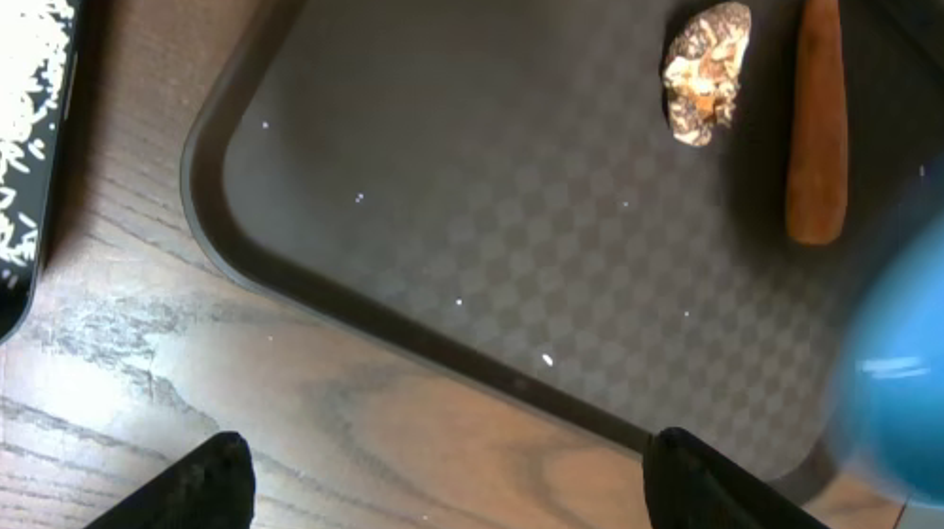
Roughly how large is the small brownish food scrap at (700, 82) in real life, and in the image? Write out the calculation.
Actual size ≈ 6.2 cm
Opposite edges: (688, 142), (716, 5)
Apparent size = sqrt((716 - 688)^2 + (142 - 5)^2) = 140 px
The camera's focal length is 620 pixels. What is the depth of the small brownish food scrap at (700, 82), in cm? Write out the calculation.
Depth = focal length * actual size / apparent size = 620 * 6.2 / 140 = 27.5 cm
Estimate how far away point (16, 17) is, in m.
0.21
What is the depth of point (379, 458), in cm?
28.9
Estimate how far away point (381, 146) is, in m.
0.26
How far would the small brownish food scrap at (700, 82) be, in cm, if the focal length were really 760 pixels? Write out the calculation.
Depth = focal length * actual size / apparent size = 760 * 6.2 / 140 = 33.7 cm
